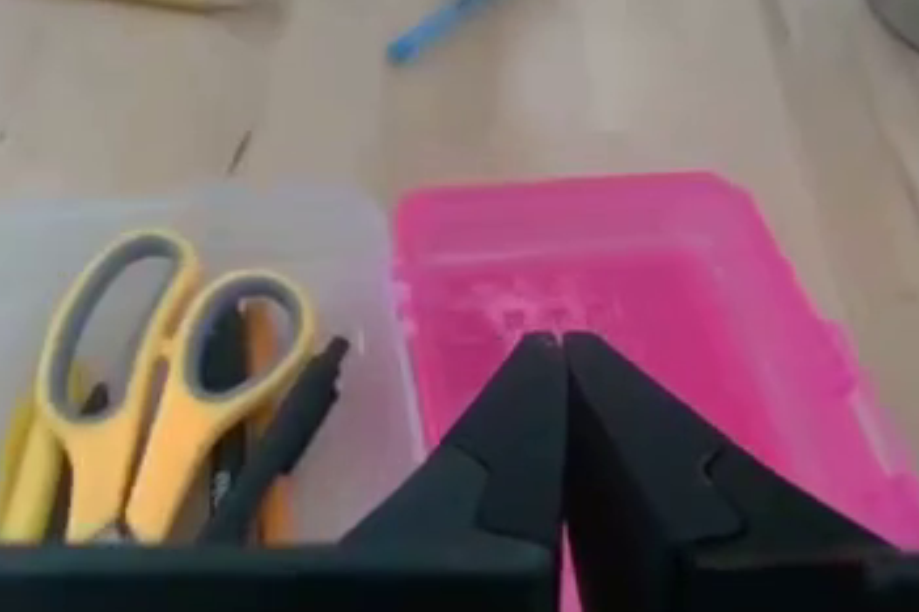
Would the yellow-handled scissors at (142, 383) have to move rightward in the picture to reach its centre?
yes
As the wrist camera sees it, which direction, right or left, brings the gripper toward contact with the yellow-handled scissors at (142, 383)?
left
